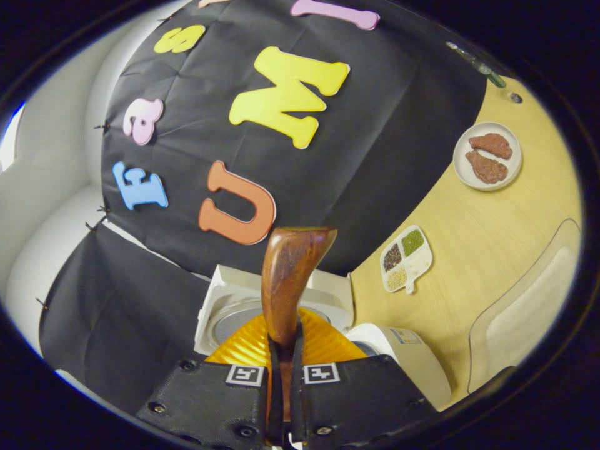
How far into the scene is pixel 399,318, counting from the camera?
15.2in.
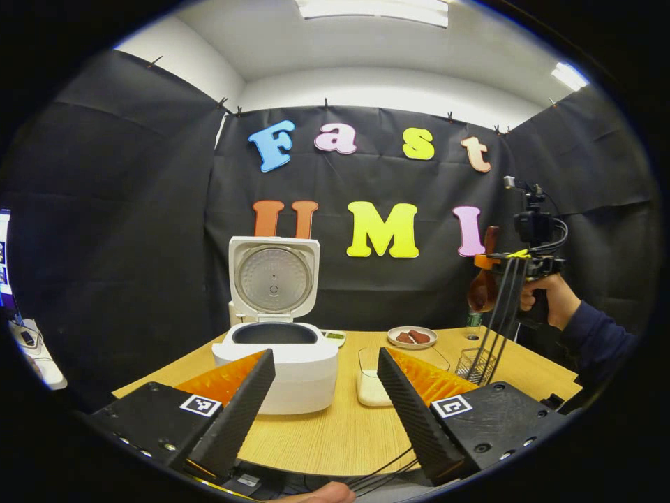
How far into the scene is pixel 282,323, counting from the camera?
21.0in.
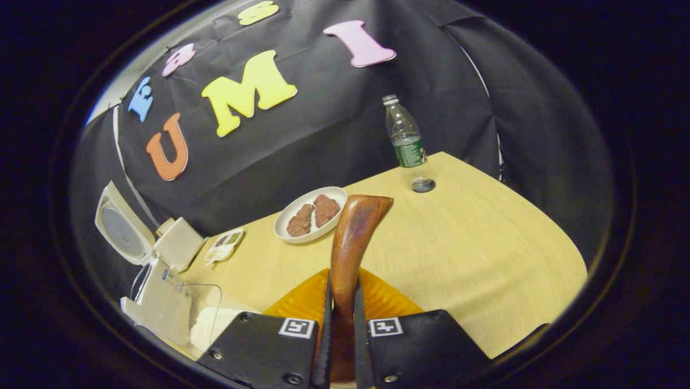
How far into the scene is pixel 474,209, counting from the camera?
9.8in.
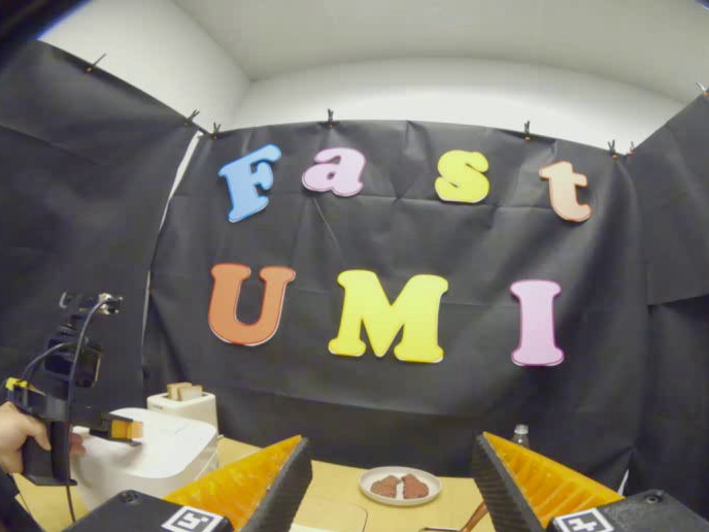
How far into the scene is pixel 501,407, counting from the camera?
31.9in.
